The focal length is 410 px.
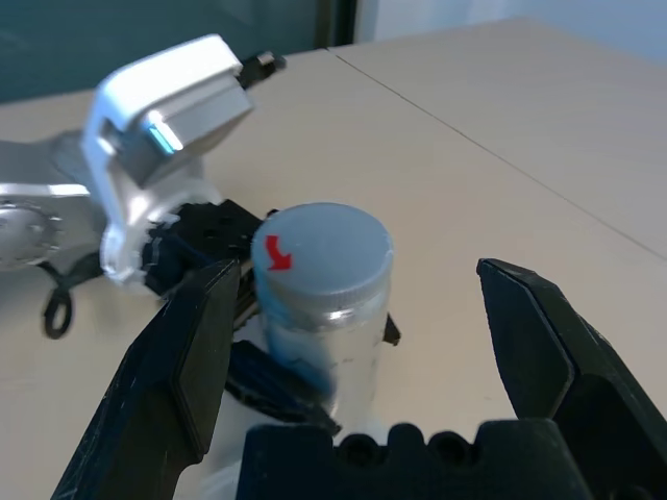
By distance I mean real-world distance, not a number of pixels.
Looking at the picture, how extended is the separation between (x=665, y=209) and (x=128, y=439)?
0.605 meters

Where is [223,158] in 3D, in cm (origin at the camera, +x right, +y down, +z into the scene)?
(-13.0, -11.2, 51.4)

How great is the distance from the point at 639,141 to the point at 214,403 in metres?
0.728

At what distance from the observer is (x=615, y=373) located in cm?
7.7

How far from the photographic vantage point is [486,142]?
57.6 centimetres

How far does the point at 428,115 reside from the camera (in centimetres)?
63.0

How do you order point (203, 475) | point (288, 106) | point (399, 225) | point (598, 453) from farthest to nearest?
point (288, 106)
point (399, 225)
point (203, 475)
point (598, 453)

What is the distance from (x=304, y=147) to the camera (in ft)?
1.777

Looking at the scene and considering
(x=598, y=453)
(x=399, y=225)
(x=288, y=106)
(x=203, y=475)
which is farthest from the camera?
(x=288, y=106)

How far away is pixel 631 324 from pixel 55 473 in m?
0.456

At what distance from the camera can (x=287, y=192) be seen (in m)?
0.469

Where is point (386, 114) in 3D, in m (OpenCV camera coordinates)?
(0.089, -0.203, 0.621)

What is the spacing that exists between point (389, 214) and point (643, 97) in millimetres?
607

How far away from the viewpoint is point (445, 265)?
1.312 feet

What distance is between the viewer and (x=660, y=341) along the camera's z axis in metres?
0.349

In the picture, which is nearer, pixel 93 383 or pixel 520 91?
pixel 93 383

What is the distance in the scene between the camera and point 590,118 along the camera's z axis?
2.126 feet

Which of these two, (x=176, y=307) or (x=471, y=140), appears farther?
(x=471, y=140)

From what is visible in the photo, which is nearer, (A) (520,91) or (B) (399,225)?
(B) (399,225)

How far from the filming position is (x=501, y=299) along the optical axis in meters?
0.111

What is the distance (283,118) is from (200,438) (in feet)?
1.855

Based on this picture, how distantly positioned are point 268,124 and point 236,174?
5.17 inches

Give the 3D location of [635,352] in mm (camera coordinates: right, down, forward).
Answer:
(258, 88, 339)
